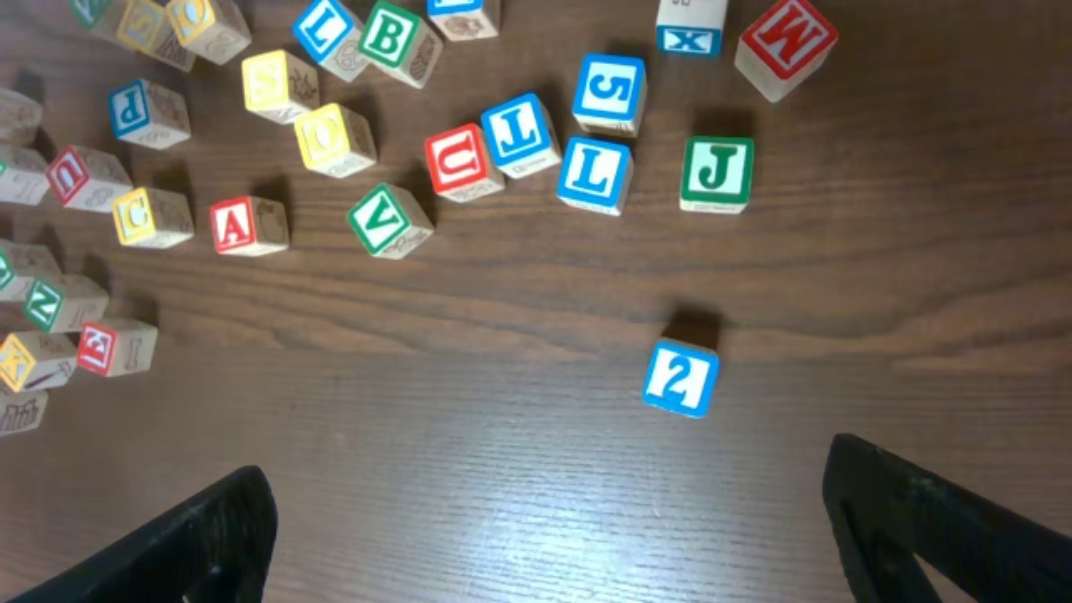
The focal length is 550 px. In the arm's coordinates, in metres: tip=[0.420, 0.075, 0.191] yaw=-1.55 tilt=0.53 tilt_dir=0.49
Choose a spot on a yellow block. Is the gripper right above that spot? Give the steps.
Yellow block: at (131, 210)
Spot straight below the gripper: (629, 380)
Offset right in the image ≈ -0.303 m
Offset up in the image ≈ 0.098 m
Image right, in the arm's axes = (cos(yaw), sin(yaw)) = (cos(-1.55), sin(-1.55)) = (0.021, -1.000)
Image up, in the arm's axes = (-sin(yaw), cos(yaw)) = (1.000, 0.021)
Move = offset right · image right + offset up · image up = -0.303 · (0.021, -1.000) + 0.098 · (1.000, 0.021) = (0.092, 0.305) m
New position = tip + move = (0.420, 0.075) + (0.092, 0.305) = (0.512, 0.380) m
Length of the move = √(0.092² + 0.305²) = 0.319 m
Lined up (within 0.02 m)? 0.319 ≥ 0.02, so no
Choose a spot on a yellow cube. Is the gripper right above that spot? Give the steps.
Yellow cube: at (332, 131)
Spot straight below the gripper: (629, 380)
Offset right in the image ≈ -0.157 m
Offset up in the image ≈ 0.134 m
Image right, in the arm's axes = (cos(yaw), sin(yaw)) = (cos(-1.55), sin(-1.55)) = (0.021, -1.000)
Image up, in the arm's axes = (-sin(yaw), cos(yaw)) = (1.000, 0.021)
Move = offset right · image right + offset up · image up = -0.157 · (0.021, -1.000) + 0.134 · (1.000, 0.021) = (0.131, 0.160) m
New position = tip + move = (0.420, 0.075) + (0.131, 0.160) = (0.551, 0.235) m
Length of the move = √(0.131² + 0.160²) = 0.207 m
Lined up (within 0.02 m)? 0.207 ≥ 0.02, so no
